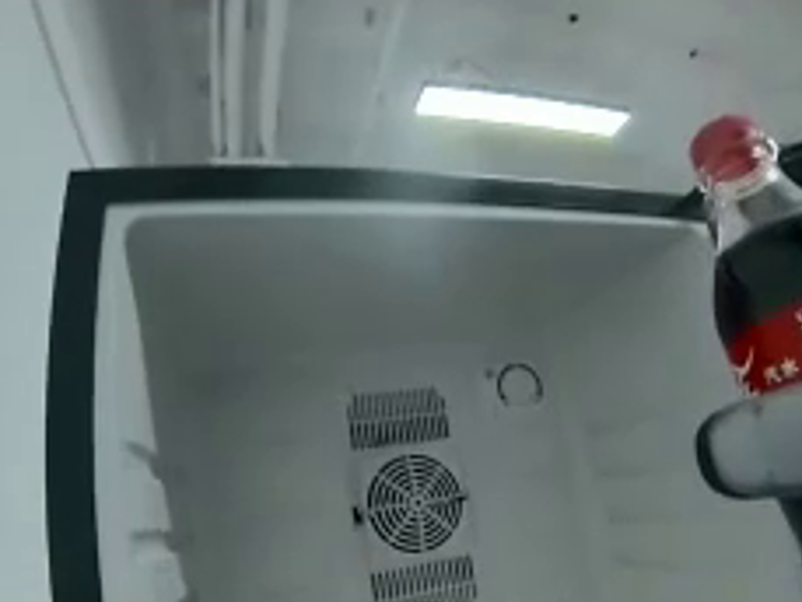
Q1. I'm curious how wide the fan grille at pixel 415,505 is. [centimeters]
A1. I'd say 7.9 centimeters.

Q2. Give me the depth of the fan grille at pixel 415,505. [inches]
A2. Close to 16.9 inches.

